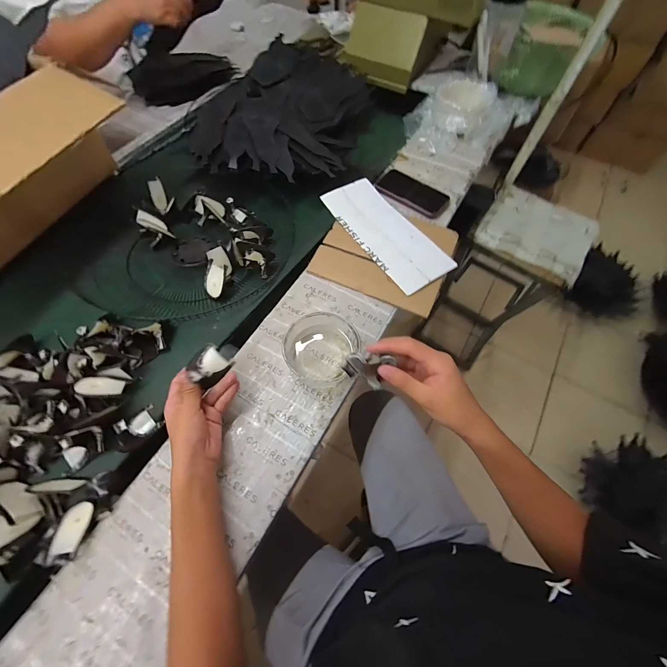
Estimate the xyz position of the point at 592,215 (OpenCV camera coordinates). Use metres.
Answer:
(1.663, -0.757, 1.966)

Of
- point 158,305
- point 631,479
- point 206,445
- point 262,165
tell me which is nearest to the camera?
point 206,445

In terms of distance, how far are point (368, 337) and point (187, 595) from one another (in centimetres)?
41.2

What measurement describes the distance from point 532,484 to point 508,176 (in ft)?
3.222

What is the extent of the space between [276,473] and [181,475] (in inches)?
4.94

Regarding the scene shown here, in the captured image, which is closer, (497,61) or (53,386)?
(53,386)

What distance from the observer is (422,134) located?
2.665 ft

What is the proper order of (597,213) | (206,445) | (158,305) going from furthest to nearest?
(597,213) → (158,305) → (206,445)

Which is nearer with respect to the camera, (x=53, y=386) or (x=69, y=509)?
(x=69, y=509)

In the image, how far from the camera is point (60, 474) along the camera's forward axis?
0.453 meters

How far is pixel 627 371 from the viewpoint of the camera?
4.502 feet

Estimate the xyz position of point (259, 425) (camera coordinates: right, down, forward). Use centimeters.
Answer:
(-11.3, 14.2, 47.0)

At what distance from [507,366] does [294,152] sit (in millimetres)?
1258

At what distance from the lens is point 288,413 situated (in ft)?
1.573

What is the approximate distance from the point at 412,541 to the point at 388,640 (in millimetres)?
136

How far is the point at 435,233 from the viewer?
25.39 inches

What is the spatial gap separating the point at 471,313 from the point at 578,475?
775mm

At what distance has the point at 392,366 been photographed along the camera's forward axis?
14.33 inches

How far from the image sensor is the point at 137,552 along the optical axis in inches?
15.54

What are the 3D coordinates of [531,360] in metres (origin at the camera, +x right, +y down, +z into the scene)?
(1.062, 0.143, 1.641)

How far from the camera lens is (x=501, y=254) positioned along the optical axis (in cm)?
86.7

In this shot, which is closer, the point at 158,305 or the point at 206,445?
the point at 206,445

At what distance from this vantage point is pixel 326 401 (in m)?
0.490
